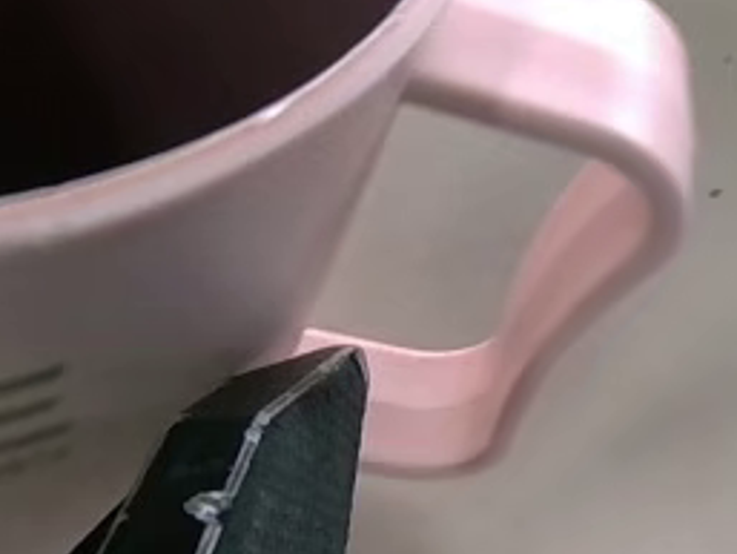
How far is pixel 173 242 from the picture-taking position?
6.9 centimetres

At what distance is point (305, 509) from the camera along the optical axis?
8.5cm

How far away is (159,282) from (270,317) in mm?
16

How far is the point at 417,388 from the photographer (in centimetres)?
14.9

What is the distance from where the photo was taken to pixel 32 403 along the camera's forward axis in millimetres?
78

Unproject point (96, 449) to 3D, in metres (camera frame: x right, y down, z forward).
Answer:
(-0.020, 0.013, 0.088)

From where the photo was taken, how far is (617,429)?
0.165 m

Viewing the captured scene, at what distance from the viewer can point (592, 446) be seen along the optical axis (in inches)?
6.42

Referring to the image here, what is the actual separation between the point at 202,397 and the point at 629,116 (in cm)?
4.1

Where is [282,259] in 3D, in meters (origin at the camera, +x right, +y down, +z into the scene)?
(-0.006, -0.001, 0.081)

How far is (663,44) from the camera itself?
0.327ft

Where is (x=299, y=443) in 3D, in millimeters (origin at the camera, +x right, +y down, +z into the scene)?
(-5, 12, 86)

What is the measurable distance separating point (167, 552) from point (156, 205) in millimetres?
21

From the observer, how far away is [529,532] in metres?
0.153

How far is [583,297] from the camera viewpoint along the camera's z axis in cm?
11.2
